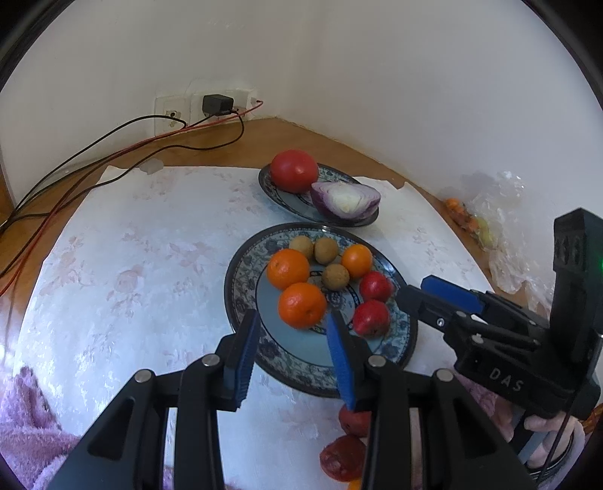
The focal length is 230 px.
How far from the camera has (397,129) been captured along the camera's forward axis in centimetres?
48.2

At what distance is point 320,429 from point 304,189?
272 millimetres

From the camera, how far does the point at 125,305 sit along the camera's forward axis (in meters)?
0.150

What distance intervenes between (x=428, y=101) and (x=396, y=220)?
366 mm

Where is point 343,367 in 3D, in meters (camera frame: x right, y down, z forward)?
(0.020, 0.041, 0.080)

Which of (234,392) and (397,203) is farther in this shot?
(397,203)

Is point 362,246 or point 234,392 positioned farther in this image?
point 362,246

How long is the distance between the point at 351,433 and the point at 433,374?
87 mm

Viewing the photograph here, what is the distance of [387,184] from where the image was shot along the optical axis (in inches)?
16.53

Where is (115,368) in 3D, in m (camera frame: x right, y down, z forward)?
(-0.126, 0.079, 0.116)

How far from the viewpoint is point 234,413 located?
12.4 cm

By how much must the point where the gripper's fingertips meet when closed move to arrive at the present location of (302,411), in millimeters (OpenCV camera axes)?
(8, 70, 4)

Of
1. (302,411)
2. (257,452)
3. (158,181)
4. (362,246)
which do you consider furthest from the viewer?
(158,181)

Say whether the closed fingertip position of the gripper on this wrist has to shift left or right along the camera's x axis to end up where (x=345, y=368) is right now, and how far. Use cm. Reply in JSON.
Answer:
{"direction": "right", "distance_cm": 2.0}

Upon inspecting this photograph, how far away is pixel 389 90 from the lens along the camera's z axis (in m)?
0.432

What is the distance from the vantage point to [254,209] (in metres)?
0.272

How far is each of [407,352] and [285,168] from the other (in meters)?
0.250

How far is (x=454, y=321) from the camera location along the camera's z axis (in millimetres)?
105

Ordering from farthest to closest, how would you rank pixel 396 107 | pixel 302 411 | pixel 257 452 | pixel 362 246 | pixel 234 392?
pixel 396 107 → pixel 362 246 → pixel 302 411 → pixel 257 452 → pixel 234 392

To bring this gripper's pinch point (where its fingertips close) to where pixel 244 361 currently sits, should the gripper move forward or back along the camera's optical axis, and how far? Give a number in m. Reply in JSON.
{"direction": "back", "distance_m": 0.051}

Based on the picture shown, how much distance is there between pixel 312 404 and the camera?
13.9 cm

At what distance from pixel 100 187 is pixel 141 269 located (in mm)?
199

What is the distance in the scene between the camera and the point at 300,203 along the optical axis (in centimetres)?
29.9

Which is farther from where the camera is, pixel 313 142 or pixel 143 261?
pixel 313 142

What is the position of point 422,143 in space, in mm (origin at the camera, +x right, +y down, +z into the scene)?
(332, -291, 463)

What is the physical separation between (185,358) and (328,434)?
4.48 inches

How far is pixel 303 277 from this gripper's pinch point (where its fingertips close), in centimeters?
5.3
